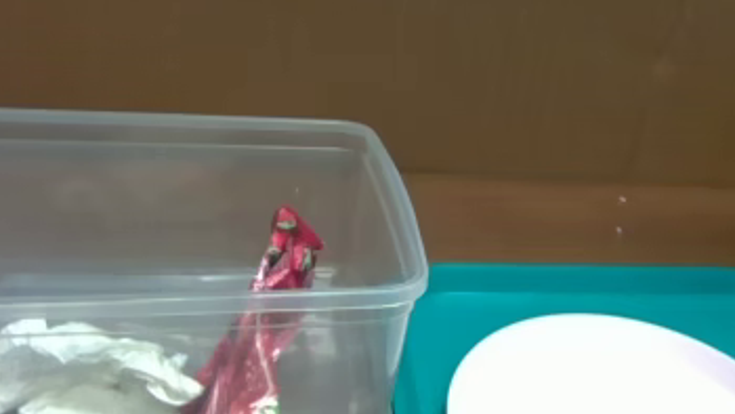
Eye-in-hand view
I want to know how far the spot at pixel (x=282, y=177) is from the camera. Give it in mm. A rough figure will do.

414

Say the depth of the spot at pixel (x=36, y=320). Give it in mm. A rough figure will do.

251

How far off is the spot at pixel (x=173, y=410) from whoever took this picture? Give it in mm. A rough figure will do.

290

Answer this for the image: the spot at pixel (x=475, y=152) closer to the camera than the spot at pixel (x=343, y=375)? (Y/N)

N

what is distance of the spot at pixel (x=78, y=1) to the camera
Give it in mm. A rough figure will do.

566

